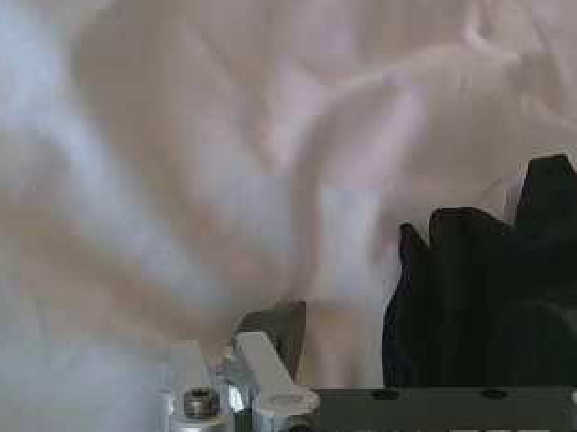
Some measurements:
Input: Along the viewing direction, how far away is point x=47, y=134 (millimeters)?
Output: Point x=47, y=134 is at a depth of 188 mm.
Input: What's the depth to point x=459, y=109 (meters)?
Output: Looking through the camera, point x=459, y=109 is about 0.307 m away.
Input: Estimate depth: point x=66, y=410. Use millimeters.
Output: Seen from the camera, point x=66, y=410 lies at a depth of 158 mm.
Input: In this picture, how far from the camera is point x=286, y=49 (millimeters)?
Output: In camera coordinates, point x=286, y=49 has a depth of 271 mm.
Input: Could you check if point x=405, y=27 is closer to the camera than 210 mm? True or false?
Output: false
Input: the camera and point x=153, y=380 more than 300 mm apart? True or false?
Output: false
